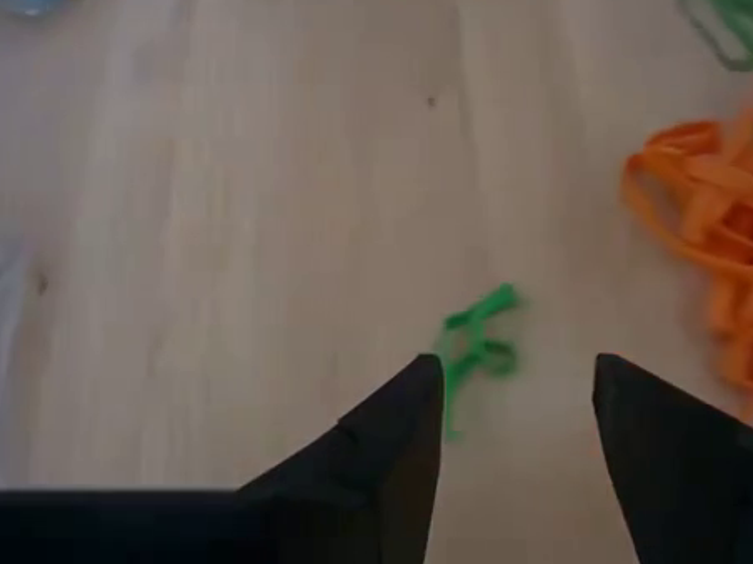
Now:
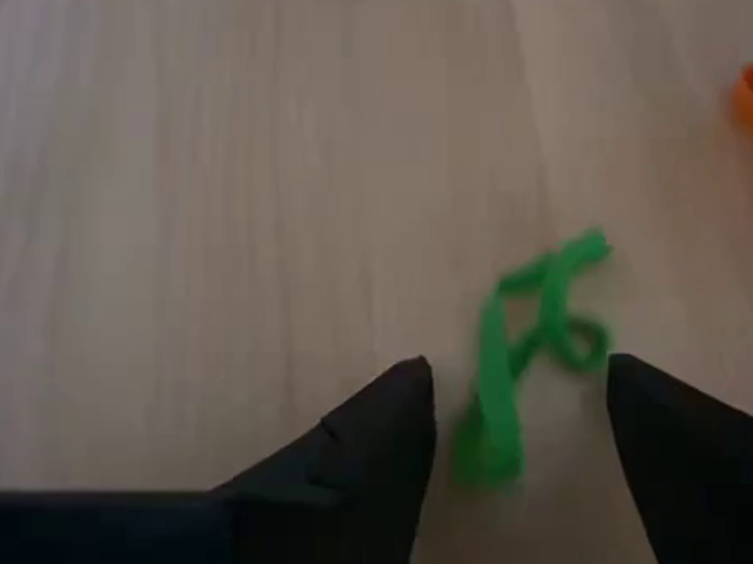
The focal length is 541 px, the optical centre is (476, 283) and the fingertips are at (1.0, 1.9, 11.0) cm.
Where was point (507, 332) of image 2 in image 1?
[451, 354]
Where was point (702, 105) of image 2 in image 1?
[601, 183]
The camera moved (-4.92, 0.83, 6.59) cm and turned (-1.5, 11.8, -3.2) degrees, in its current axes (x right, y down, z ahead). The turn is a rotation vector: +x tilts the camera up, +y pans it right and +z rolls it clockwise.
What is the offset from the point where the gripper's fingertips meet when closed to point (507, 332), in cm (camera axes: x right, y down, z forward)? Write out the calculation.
Match in image 1: (451, 354)
Lens distortion: small
Without the rotation = (451, 354) rotated by (1.5, -11.8, 3.2) degrees = (333, 337)
Disparity in x = 333 - 507 = -174 px
Pixels from centre = 333 - 476 = -143 px
Depth = (focal length · move right - pixels from centre · move ahead) / disparity = (541 · (-4.92) - (-143) · 6.59) / (-174) = (-2661.72 - (-942.37)) / (-174) = -1719.35 / (-174) = 9.9 cm
Right of the camera = (x - centre x) · depth / focal length = (507 - 476) · 9.9 / 541 = 0.6 cm
Down from the camera = (y - centre y) · depth / focal length = (332 - 283) · 9.9 / 541 = 0.9 cm
Offset = (right, down, depth) - fingertips = (0.6, 0.9, 9.9) - (1.0, 1.9, 11.0) = (-0.4, -1.0, -1.1) cm
Between the fingers? maybe
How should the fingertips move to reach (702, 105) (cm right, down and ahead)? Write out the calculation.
Match in image 1: (601, 183)
Lens distortion: small
Without the rotation = (601, 183) rotated by (1.5, -11.8, 3.2) degrees = (493, 175)
Disparity in x = 493 - 702 = -209 px
Pixels from centre = 493 - 476 = 17 px
Depth = (focal length · move right - pixels from centre · move ahead) / disparity = (541 · (-4.92) - 17 · 6.59) / (-209) = (-2661.72 - 112.03) / (-209) = -2773.75 / (-209) = 13.3 cm
Right of the camera = (x - centre x) · depth / focal length = (702 - 476) · 13.3 / 541 = 5.6 cm
Down from the camera = (y - centre y) · depth / focal length = (105 - 283) · 13.3 / 541 = -4.4 cm
Offset = (right, down, depth) - fingertips = (5.6, -4.4, 13.3) - (1.0, 1.9, 11.0) = (4.6, -6.3, 2.3) cm
Between the fingers? no
